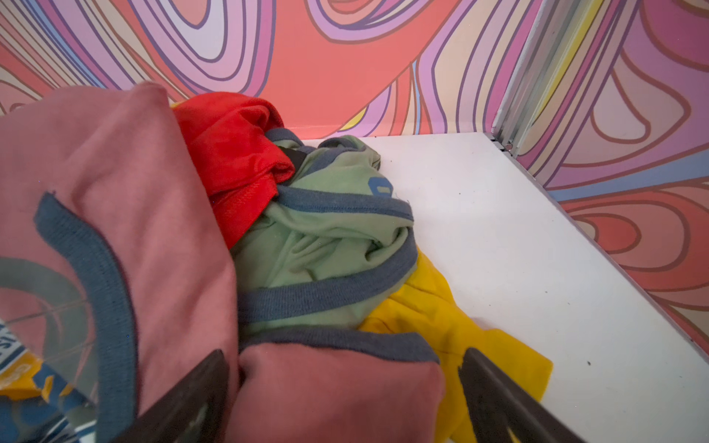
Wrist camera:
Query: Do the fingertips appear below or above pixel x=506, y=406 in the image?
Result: The fingertips appear above pixel x=506, y=406 in the image.
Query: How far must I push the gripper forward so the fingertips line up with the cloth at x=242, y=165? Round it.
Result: Something like 0.10 m.
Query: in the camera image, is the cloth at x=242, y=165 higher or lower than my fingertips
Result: In the camera image, the cloth at x=242, y=165 appears higher than the fingertips.
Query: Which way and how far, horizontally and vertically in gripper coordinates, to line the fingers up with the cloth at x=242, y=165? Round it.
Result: Move 0.06 m to the left and 0.05 m up.
